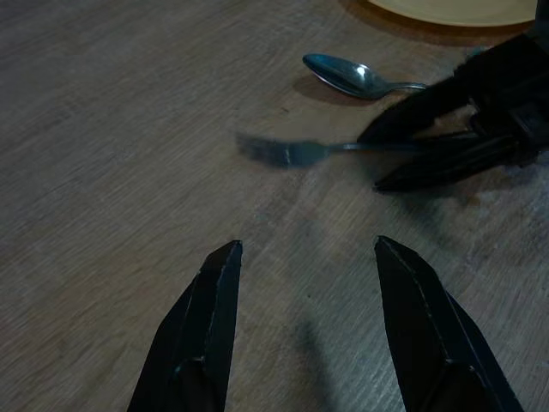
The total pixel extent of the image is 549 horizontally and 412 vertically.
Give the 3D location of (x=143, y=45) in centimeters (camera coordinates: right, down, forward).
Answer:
(-11.9, -14.1, 30.5)

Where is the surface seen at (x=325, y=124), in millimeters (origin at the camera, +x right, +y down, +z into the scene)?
(33, -56, 245)

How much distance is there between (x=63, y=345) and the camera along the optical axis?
16.3cm

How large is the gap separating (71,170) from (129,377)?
0.138 metres

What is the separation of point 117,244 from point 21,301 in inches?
2.05

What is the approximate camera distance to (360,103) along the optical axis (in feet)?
0.842

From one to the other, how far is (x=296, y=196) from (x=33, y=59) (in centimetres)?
26.4

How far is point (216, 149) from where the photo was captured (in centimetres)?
23.2

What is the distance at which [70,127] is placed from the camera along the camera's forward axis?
0.807 ft

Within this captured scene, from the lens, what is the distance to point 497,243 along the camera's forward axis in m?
0.194

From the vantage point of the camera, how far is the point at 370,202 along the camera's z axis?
0.208m

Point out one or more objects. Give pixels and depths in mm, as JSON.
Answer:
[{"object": "spoon", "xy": [353, 76], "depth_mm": 255}]

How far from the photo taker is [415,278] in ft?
0.269

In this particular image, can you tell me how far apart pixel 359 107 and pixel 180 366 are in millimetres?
229

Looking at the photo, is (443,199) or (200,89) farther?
(200,89)

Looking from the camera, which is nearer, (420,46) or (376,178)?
(376,178)

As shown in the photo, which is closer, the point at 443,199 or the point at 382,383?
the point at 382,383

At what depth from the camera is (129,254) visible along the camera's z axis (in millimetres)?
189
